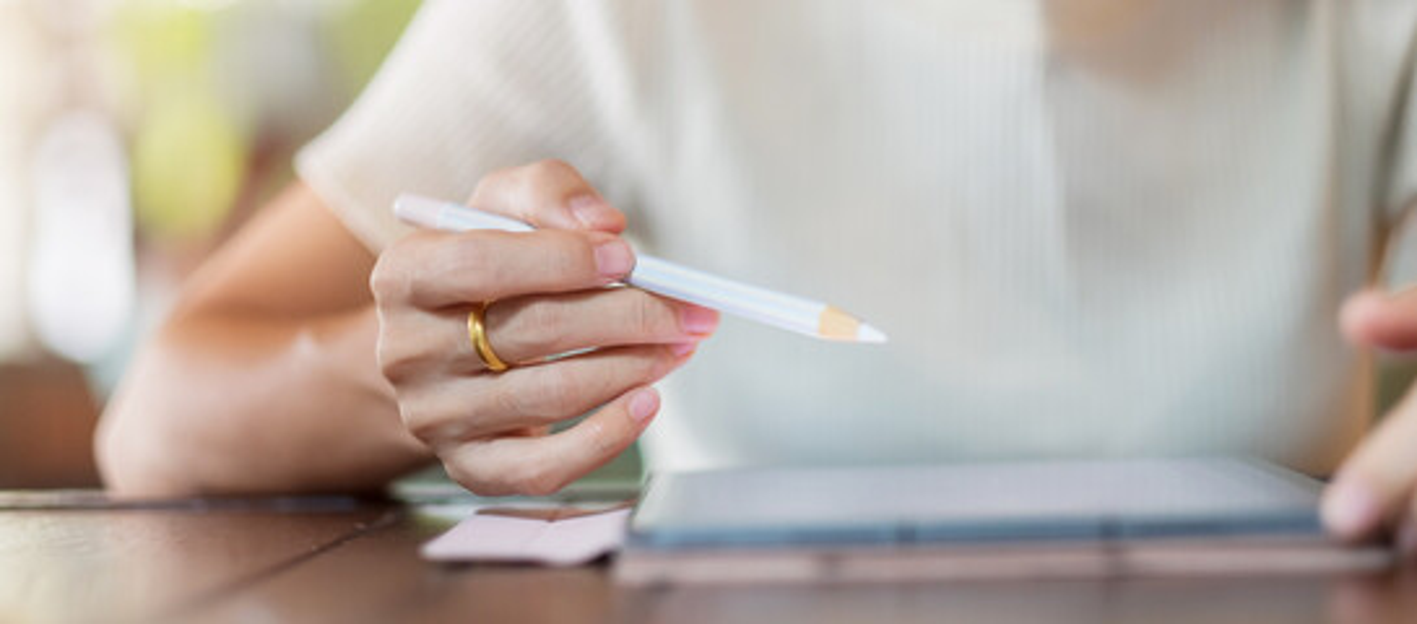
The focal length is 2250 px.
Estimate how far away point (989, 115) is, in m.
0.924
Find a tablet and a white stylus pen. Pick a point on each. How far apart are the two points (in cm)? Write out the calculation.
Tablet: at (986, 510), depth ≈ 62.4 cm
White stylus pen: at (669, 279), depth ≈ 74.6 cm
Gap in the image plane ≈ 11.2 cm
Depth gap = 74.6 - 62.4 = 12.2 cm
Straight-line distance = sqrt(gap in the image plane^2 + depth gap^2) = sqrt(11.2^2 + 12.2^2) = 16.6 cm
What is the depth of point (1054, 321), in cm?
91.6
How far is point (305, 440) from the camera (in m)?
0.907
